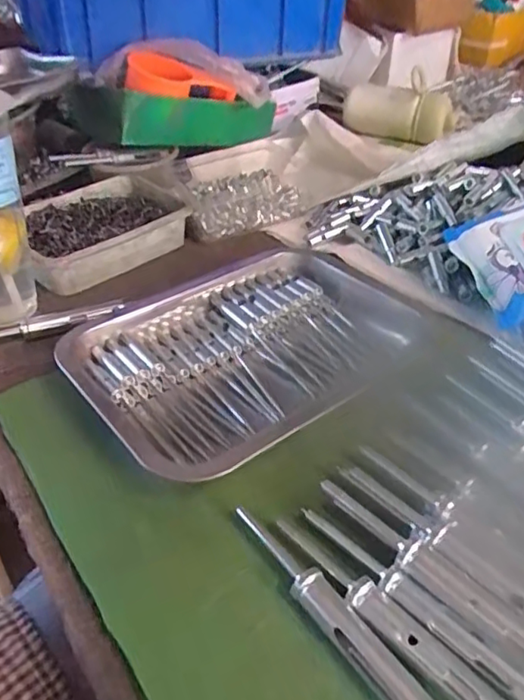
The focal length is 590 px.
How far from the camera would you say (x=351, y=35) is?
0.93 meters

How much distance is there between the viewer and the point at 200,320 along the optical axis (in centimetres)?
50.5

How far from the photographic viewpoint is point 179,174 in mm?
696

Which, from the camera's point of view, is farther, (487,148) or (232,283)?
(487,148)

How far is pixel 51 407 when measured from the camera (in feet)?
1.43

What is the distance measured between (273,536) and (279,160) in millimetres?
527

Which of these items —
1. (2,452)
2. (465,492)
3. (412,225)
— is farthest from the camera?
(412,225)

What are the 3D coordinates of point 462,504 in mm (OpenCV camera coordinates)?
(113, 87, 340)

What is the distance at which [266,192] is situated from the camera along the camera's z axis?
68.2 cm

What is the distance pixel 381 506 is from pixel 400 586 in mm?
46

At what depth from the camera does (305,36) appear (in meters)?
0.85

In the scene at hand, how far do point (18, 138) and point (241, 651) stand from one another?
60.3 cm

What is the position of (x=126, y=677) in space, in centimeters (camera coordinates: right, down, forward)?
(-6.8, 16.6, 29.6)

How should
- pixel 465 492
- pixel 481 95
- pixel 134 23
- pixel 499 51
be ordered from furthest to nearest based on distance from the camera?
pixel 499 51 → pixel 481 95 → pixel 134 23 → pixel 465 492

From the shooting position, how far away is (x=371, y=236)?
2.031 feet

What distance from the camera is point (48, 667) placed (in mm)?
429

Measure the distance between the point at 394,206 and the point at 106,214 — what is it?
0.31 m

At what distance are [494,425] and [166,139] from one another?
1.757 ft

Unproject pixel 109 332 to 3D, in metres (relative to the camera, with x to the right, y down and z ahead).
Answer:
(-0.124, -0.014, 0.476)

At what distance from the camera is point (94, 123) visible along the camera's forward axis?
83.7cm

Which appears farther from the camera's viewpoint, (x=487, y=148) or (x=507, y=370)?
(x=487, y=148)

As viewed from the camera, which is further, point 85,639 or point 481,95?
point 481,95

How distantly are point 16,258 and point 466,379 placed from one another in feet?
1.24
